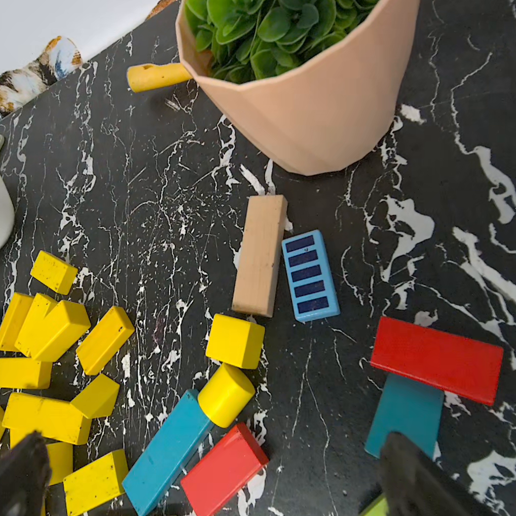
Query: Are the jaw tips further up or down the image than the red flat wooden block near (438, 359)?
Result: The jaw tips are further down in the image.
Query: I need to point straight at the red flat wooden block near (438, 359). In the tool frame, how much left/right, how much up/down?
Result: In the gripper's frame, pointing the fingers straight at the red flat wooden block near (438, 359) calls for a shift of 12.4 cm right and 4.6 cm down.
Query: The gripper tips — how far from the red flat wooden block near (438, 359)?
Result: The fingertips are 15.8 cm from the red flat wooden block near (438, 359).
